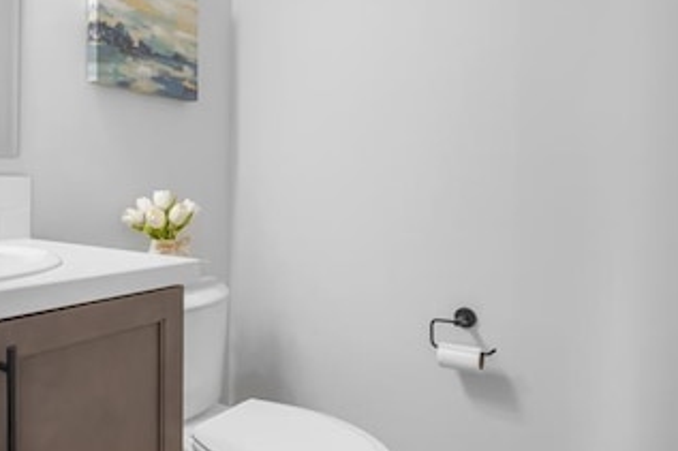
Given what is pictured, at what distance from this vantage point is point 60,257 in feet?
3.16

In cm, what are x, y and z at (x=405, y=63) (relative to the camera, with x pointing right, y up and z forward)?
(17, 46, 166)

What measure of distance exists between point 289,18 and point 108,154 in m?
0.76

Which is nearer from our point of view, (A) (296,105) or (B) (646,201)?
(B) (646,201)

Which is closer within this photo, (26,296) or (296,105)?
(26,296)

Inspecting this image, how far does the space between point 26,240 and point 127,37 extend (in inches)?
24.8

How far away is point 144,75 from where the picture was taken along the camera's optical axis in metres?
1.53

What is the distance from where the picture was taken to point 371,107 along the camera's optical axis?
1.71 metres

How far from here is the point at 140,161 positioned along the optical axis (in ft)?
5.20

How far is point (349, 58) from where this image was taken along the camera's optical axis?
174cm

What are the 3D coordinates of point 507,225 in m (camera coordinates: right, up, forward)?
(0.40, 0.01, 1.57)

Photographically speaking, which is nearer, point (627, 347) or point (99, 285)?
point (99, 285)

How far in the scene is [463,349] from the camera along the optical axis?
5.10 feet

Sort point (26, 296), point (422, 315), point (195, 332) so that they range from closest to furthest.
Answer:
point (26, 296) → point (195, 332) → point (422, 315)

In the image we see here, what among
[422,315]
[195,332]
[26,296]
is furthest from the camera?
[422,315]

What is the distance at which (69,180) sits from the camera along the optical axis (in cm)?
137

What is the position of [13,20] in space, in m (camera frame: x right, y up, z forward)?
(-0.76, 0.49, 1.19)

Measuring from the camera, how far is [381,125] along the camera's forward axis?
1.70 metres

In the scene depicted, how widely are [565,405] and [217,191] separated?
1.14 metres

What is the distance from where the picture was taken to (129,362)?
0.88 meters

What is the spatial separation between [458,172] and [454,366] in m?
0.50

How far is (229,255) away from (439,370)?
0.77 metres

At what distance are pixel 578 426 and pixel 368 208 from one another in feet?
2.37
